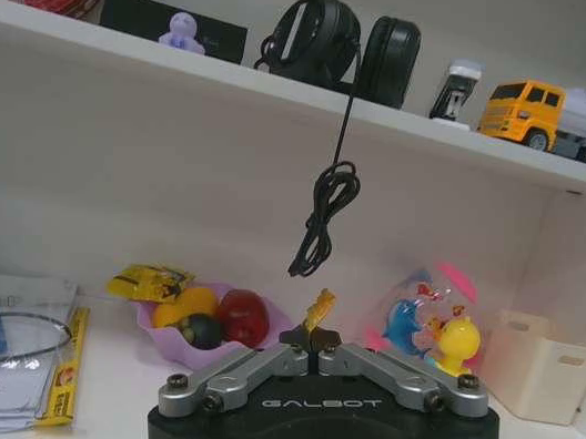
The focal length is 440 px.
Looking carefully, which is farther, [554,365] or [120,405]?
[554,365]

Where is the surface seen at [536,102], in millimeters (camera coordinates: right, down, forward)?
(287, -138, 519)

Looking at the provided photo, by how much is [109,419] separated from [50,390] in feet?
0.22

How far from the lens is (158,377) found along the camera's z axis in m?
0.48

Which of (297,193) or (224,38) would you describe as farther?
(297,193)

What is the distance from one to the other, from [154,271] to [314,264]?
9.54 inches

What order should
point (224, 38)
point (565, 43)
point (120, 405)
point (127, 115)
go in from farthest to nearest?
point (565, 43)
point (127, 115)
point (224, 38)
point (120, 405)

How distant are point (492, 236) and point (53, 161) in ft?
2.28

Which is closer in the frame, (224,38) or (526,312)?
(224,38)

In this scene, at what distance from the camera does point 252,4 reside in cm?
60.8

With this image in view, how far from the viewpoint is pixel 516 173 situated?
59.0cm

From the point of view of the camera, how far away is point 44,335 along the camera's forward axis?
1.515ft

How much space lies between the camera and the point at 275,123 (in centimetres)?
64.3

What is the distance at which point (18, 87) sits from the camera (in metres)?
0.58

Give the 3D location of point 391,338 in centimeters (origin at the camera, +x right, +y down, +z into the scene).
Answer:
(14.0, 17.0, 61.3)

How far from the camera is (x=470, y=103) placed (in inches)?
27.14

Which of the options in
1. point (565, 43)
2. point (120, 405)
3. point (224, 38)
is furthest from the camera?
point (565, 43)

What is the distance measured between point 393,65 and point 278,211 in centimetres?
29.5

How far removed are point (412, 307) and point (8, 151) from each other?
0.60m

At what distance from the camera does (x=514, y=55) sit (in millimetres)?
688

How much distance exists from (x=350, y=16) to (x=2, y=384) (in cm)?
47.7

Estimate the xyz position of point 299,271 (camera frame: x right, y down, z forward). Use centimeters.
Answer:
(0.6, 5.5, 45.7)

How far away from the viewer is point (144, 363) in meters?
0.50
